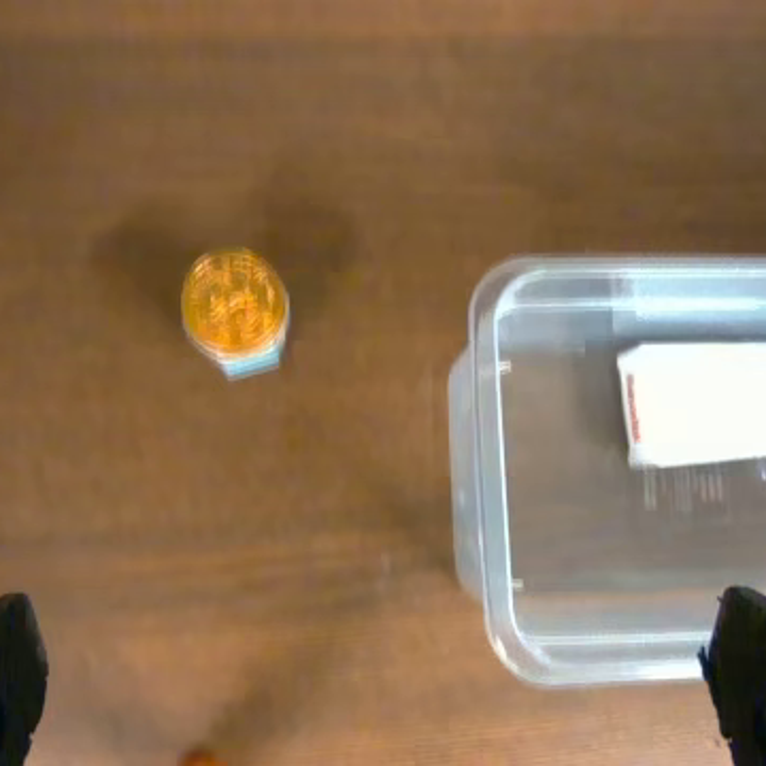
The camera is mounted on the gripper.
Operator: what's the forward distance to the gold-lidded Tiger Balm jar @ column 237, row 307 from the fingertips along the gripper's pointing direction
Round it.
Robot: 18 cm
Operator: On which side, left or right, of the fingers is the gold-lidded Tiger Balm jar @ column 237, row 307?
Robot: left
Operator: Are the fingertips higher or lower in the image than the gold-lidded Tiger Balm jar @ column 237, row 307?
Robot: lower
